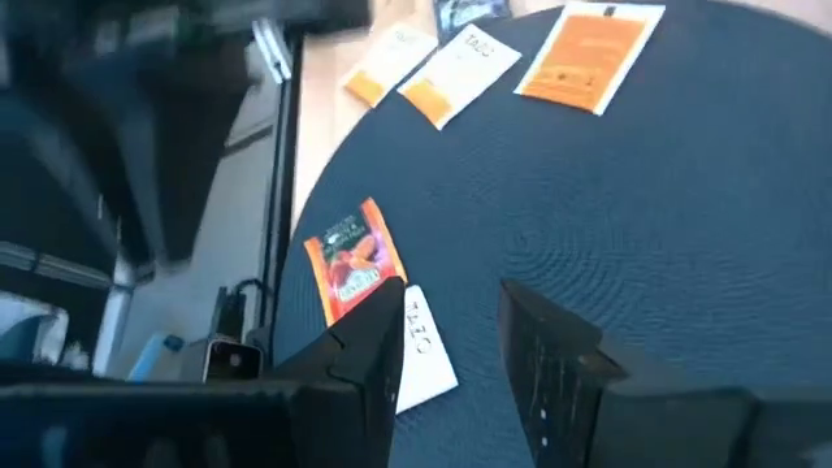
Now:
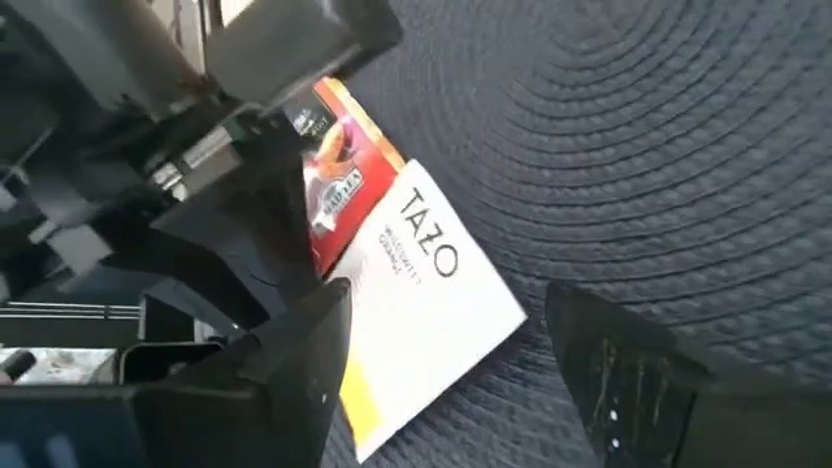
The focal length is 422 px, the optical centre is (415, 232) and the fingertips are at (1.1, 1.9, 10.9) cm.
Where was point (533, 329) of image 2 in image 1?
[461, 390]
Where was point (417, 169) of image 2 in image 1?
[418, 291]
